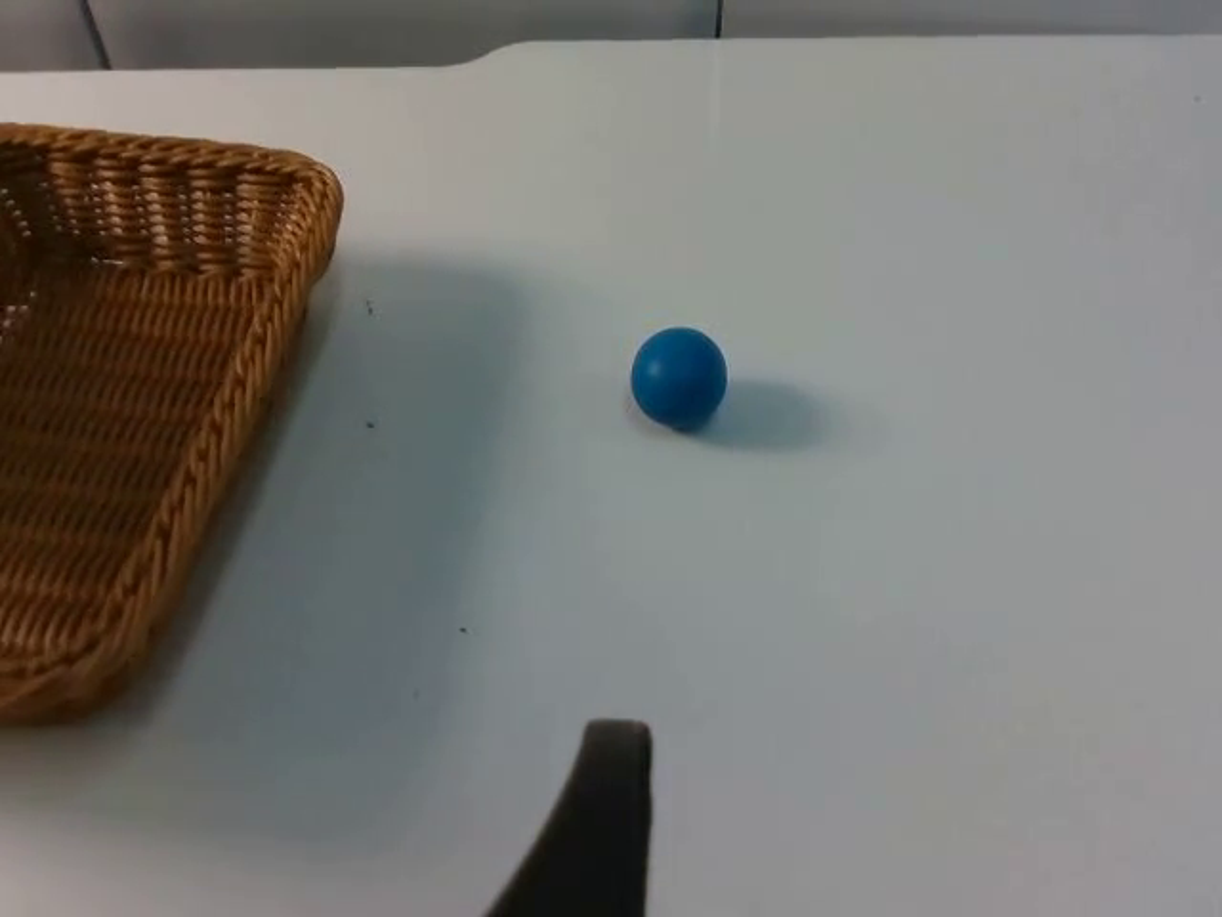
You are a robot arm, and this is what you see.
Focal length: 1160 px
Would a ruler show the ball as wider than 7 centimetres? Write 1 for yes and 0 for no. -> 0
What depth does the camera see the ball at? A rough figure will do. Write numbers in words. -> forty-eight centimetres
